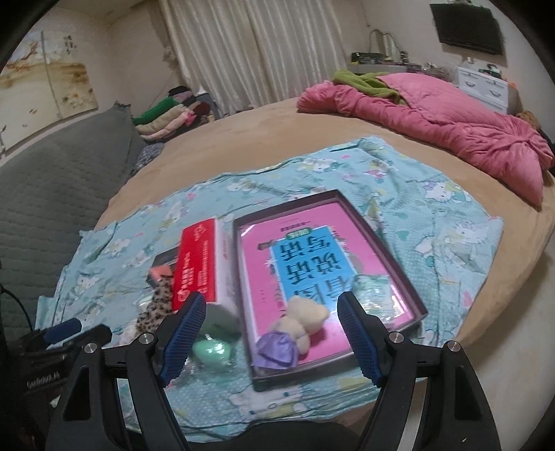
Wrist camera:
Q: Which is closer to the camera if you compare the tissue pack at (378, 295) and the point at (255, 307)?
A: tissue pack at (378, 295)
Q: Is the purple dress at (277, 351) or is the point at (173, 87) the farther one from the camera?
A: point at (173, 87)
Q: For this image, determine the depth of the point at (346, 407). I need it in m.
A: 0.188
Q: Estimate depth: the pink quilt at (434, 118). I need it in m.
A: 0.495
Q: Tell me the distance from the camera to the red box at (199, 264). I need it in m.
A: 0.287
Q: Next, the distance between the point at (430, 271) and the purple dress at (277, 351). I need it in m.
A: 0.256
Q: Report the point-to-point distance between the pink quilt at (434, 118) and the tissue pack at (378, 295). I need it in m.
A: 0.687
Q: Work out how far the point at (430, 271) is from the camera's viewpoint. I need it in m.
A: 0.264
